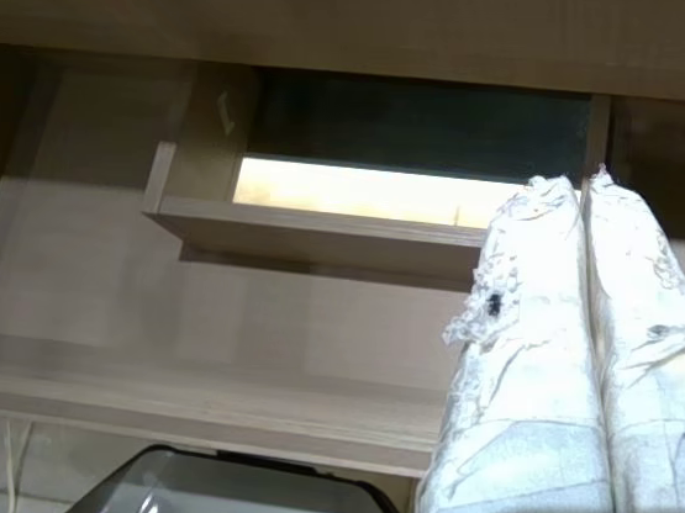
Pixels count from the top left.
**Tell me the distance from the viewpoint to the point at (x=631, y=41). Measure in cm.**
55.4 cm.

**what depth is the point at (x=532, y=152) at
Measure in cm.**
85.4 cm.

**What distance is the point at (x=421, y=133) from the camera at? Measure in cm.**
89.6 cm.

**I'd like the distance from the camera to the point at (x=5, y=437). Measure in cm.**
114.3 cm.

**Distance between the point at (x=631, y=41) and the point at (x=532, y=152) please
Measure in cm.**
30.3 cm.

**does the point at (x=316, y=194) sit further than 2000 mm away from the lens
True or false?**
False.

